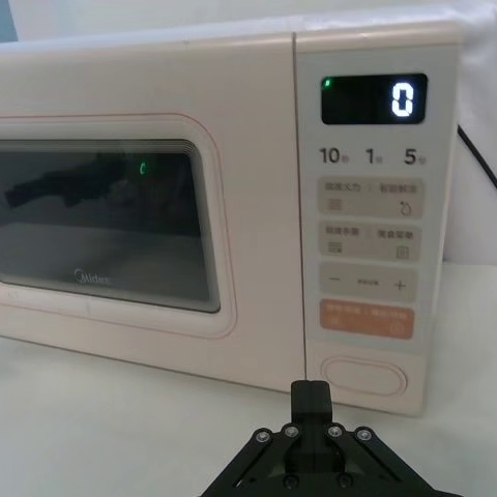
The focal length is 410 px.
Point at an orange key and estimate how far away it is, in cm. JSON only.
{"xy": [366, 319], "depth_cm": 26.0}
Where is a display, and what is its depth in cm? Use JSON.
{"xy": [374, 99], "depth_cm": 20.6}
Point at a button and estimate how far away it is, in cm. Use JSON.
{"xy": [363, 375], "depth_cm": 27.8}
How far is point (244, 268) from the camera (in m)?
0.272
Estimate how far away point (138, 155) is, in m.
0.268
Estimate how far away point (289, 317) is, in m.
0.276
